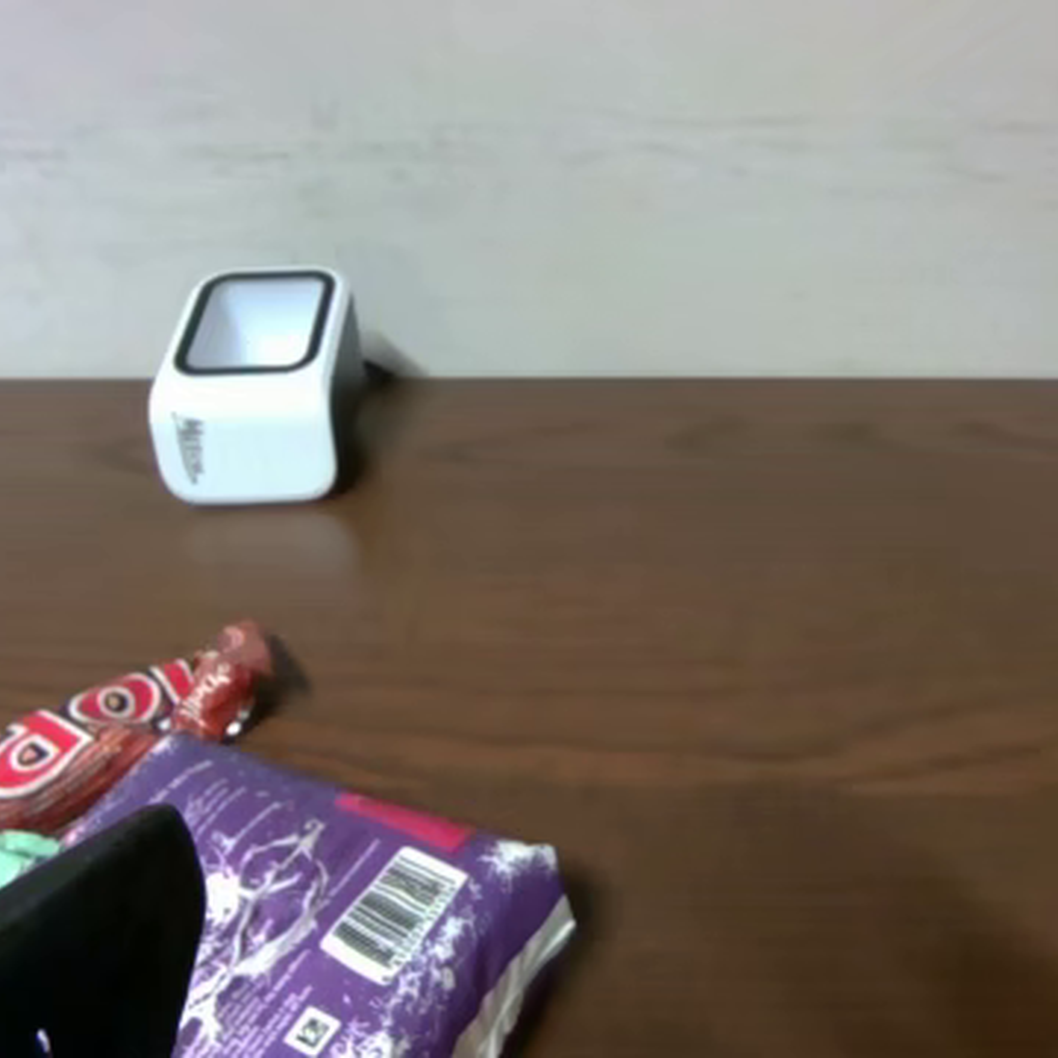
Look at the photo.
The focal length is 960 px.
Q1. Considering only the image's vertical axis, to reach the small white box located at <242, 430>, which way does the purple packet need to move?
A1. up

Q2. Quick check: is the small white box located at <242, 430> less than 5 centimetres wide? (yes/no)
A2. no

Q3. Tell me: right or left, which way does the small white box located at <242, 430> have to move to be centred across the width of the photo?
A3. right

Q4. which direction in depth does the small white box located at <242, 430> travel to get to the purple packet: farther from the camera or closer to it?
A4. closer

